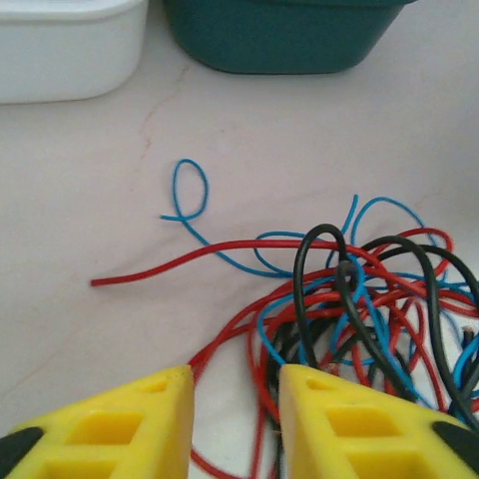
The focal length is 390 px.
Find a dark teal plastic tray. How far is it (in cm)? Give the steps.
Position in the image: (290, 37)
Endpoints: (175, 36), (380, 36)
Span in pixels = 380 - 175 = 205 px
Actual span: about 12.7 cm
Depth = focal length * actual span / span in pixels = 390 * 12.7 / 205 = 24.2 cm
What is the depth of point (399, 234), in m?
0.220
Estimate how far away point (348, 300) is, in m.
0.134
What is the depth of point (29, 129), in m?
0.199
